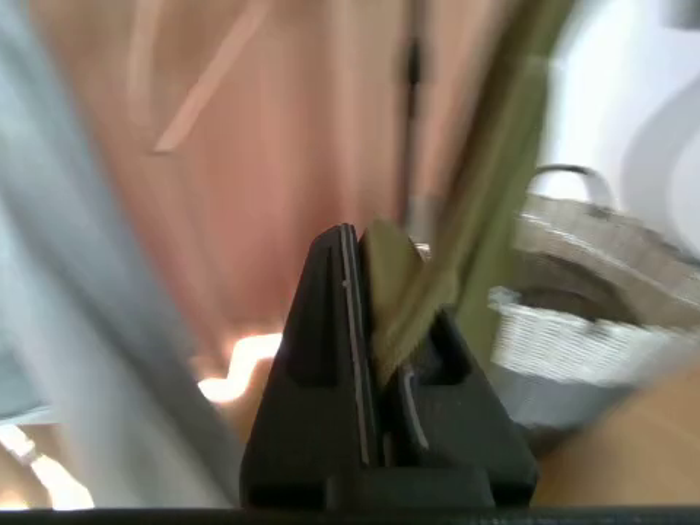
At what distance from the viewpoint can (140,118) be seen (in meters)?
0.67

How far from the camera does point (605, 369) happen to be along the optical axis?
738mm

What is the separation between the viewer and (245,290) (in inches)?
39.70

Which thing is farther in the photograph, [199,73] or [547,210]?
[547,210]

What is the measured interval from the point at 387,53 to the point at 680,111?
0.66m

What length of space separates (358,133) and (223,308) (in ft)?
1.51

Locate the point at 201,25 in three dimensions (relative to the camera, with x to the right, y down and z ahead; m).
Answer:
(-0.215, -0.344, 0.672)

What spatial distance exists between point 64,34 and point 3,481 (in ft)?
2.54

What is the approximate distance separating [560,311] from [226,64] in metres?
0.63

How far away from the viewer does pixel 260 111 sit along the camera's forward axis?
808mm

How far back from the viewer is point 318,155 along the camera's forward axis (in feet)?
3.11

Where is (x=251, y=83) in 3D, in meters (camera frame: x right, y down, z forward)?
(-0.163, -0.295, 0.769)

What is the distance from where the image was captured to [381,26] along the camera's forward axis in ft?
2.88

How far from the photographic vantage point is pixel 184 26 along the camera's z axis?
0.66m

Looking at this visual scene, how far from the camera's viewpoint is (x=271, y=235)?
97.9 centimetres

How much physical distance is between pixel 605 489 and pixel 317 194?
825 millimetres

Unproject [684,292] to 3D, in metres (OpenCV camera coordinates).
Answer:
(0.587, 0.053, 0.864)

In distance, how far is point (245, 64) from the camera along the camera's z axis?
29.41 inches

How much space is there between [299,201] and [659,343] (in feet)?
2.18

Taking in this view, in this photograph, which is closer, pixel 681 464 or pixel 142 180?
pixel 142 180
